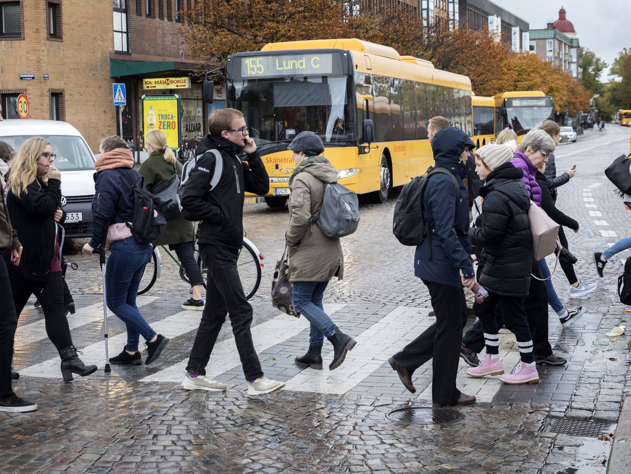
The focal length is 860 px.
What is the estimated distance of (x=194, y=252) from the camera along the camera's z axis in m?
9.58

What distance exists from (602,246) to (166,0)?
31.4 m

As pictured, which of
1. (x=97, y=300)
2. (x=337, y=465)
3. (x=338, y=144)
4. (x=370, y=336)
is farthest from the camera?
(x=338, y=144)

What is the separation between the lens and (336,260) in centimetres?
629

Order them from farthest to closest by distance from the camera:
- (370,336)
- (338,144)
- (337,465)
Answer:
1. (338,144)
2. (370,336)
3. (337,465)

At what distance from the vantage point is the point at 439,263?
5.24 metres

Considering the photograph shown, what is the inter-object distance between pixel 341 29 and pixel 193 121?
12.2 meters

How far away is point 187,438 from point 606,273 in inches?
282

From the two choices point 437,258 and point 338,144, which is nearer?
point 437,258

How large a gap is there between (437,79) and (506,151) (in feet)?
71.8

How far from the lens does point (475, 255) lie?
7.35 m

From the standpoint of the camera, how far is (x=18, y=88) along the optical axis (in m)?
32.4

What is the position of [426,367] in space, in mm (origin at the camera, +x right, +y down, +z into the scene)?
(832, 980, 6464)

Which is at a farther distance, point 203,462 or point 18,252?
point 18,252

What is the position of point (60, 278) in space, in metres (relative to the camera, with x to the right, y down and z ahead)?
(-1.84, 0.30, 6.18)

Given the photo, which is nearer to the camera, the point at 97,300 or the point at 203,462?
the point at 203,462

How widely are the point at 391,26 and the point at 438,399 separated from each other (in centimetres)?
3850

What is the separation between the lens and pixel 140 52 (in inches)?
1497

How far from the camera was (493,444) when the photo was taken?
4.73m

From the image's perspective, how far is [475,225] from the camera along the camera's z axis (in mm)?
6929

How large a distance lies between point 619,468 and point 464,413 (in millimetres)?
1161

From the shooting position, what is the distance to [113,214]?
6.36 meters

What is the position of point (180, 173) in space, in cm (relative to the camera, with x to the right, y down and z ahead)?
(-145, -68, 916)
